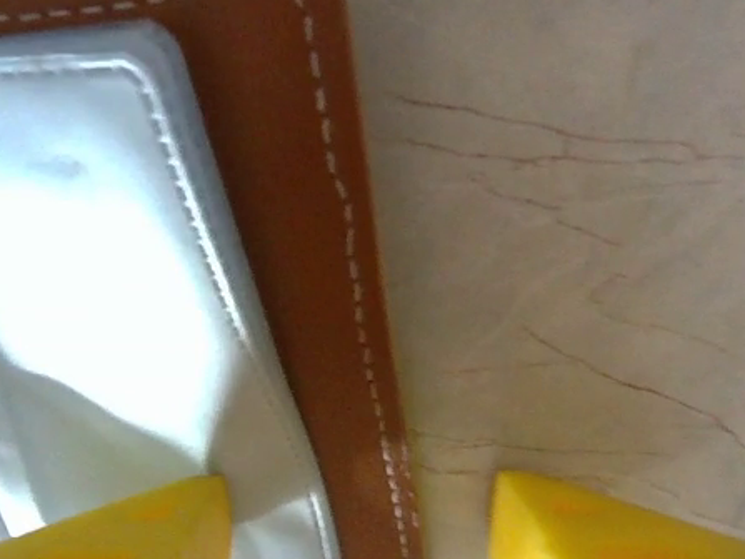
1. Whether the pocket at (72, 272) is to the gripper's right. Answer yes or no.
No.
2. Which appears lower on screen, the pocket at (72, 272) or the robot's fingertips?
The robot's fingertips.
